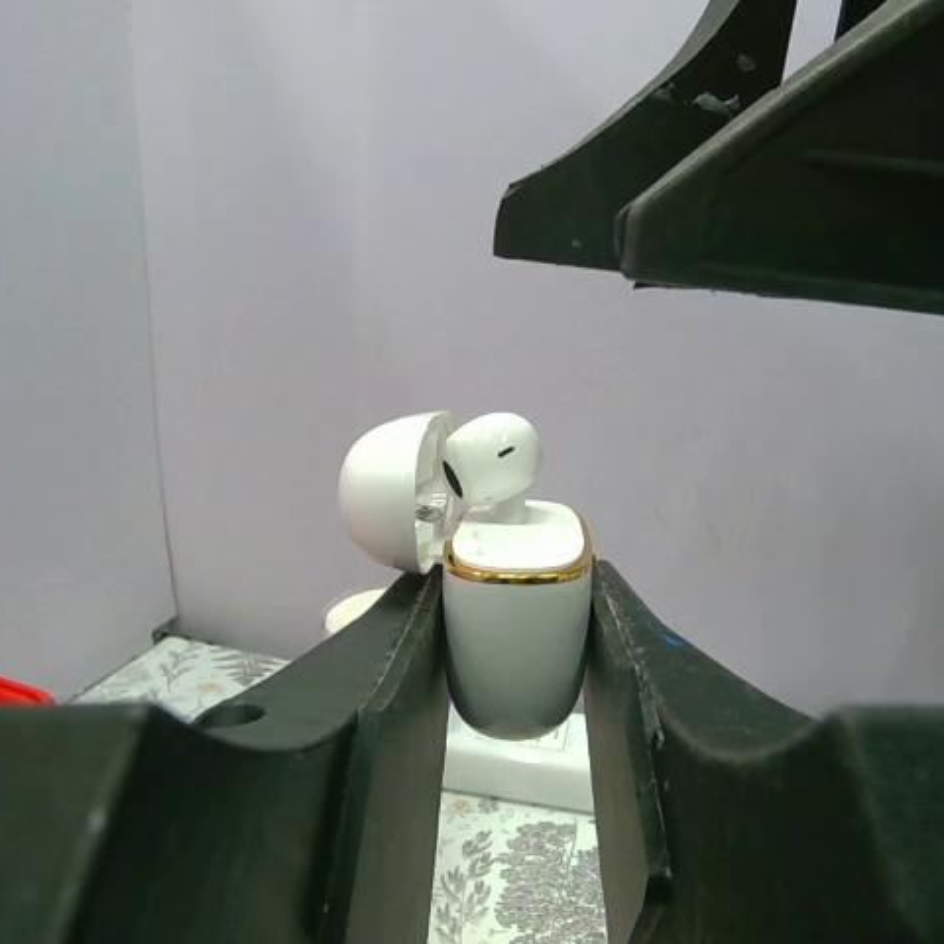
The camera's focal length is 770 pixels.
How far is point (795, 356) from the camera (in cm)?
64.6
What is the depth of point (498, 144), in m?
0.658
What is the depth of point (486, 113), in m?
0.654
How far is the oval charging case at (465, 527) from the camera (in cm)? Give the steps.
Real size ≈ 5.0 cm
Endpoints: (400, 419), (573, 703)
Apparent size = √((573 − 400)² + (703 − 419)²) = 333 px
Depth = focal length × real size / apparent size = 770 × 5.0 / 333 = 11.6 cm
